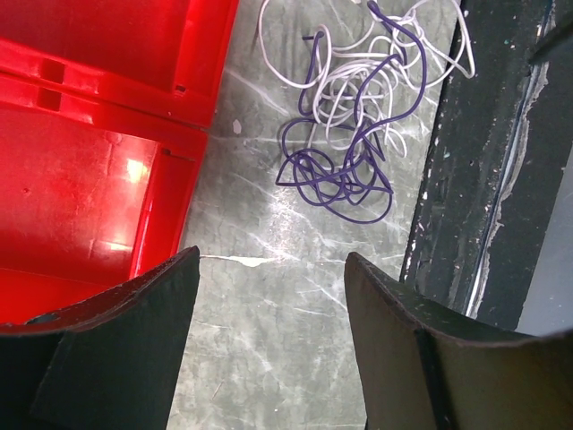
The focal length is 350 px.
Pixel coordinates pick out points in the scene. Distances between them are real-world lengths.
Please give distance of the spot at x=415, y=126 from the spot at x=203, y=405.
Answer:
0.252 metres
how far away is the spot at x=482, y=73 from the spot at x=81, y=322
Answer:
0.272 metres
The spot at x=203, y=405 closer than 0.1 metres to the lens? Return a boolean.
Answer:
false
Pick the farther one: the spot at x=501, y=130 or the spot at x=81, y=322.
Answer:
the spot at x=501, y=130
